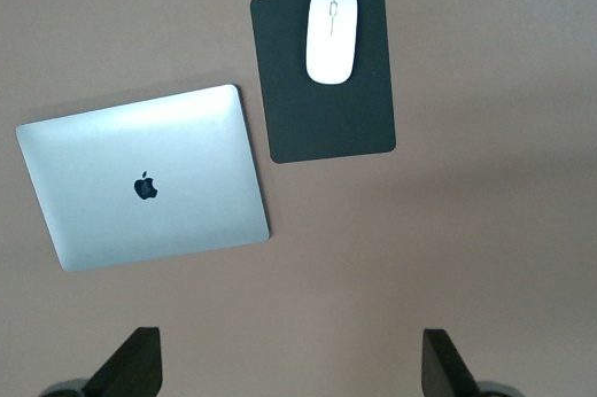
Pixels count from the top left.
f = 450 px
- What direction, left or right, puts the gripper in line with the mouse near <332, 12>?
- right
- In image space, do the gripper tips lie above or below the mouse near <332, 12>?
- below
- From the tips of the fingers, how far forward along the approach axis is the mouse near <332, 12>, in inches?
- 14.9 in
